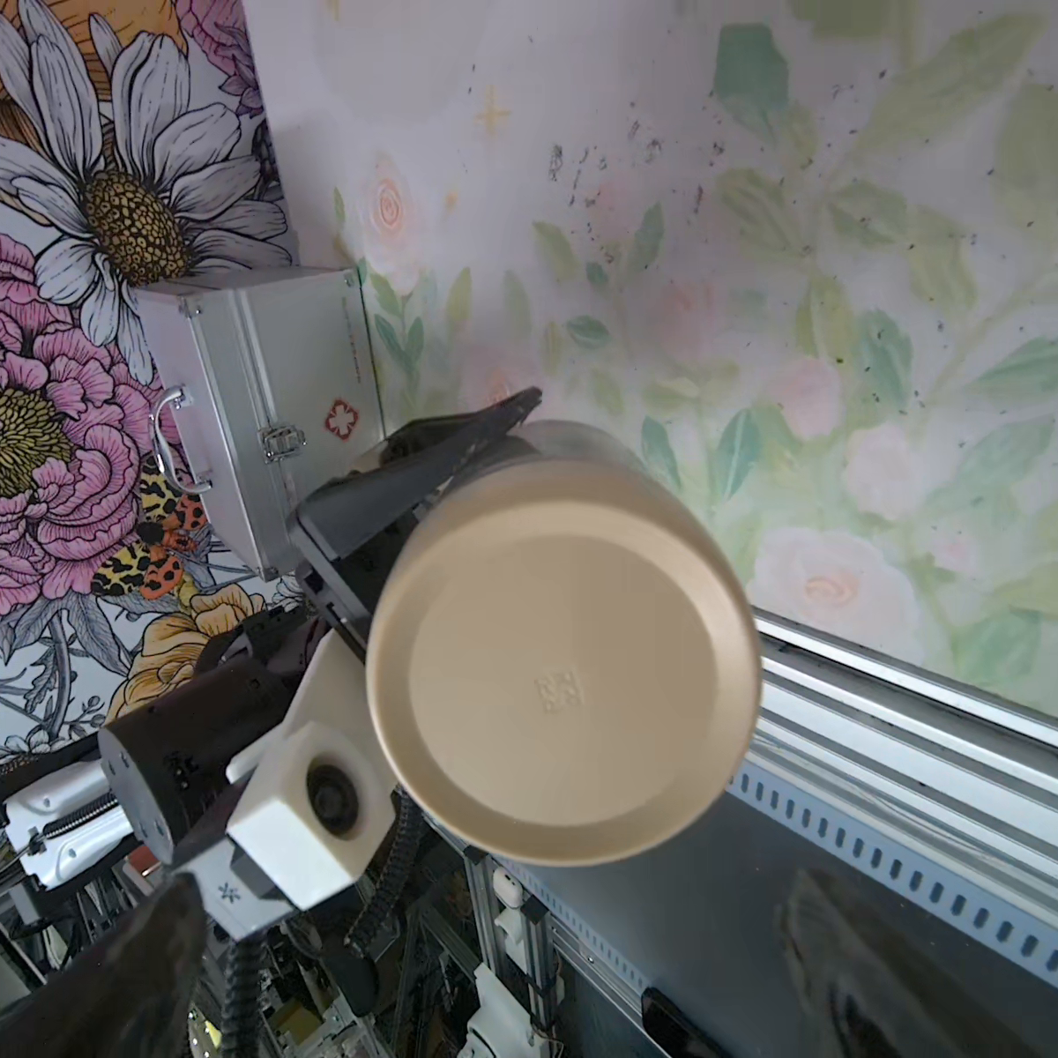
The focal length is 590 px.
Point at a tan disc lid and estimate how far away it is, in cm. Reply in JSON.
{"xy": [563, 651], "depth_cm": 11.1}
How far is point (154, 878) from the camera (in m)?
0.400
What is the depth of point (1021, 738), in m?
0.296
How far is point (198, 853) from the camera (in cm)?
15.2
